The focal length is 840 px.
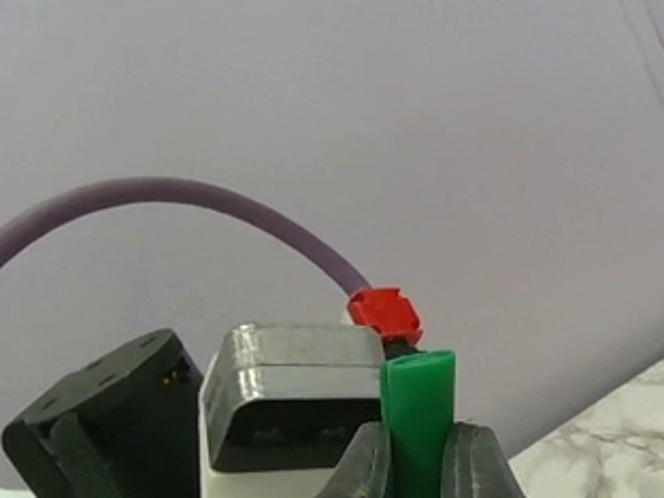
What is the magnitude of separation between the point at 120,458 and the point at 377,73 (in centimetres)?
56.3

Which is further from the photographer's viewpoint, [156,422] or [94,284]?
[94,284]

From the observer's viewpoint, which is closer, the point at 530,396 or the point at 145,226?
the point at 145,226

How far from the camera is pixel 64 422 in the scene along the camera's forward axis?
274 mm

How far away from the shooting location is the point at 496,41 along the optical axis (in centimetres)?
80.5

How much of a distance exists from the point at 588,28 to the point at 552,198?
171mm

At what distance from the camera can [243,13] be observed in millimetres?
745

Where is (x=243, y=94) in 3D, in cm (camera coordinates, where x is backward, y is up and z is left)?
(-75.2, 13.0, 7.2)

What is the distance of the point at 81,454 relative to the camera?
0.906ft

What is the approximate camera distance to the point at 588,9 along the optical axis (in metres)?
0.826

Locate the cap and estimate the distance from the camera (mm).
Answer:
(420, 441), 135 mm

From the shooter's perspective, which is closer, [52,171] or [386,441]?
[386,441]

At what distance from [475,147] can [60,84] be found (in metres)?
0.362

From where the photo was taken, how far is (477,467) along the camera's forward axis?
0.374ft

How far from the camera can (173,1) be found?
28.62 inches

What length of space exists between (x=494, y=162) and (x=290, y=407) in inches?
25.50

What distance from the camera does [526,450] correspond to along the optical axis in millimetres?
814

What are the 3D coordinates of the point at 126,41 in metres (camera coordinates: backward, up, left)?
(-0.719, 0.163, 0.159)
